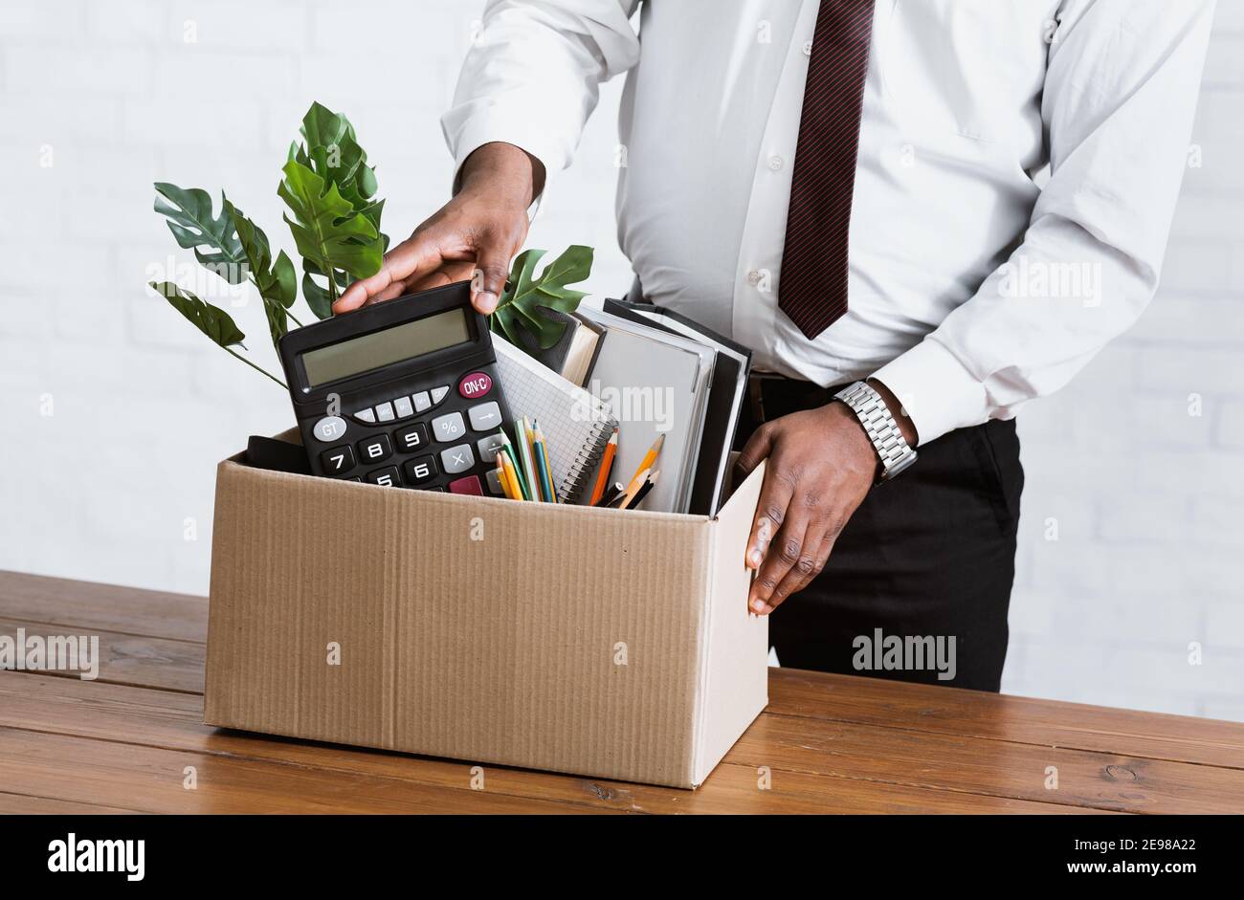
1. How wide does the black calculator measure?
15 cm, roughly.
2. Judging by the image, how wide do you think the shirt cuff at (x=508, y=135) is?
The shirt cuff at (x=508, y=135): about 12 cm.
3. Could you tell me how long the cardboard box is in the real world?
Roughly 38 cm.
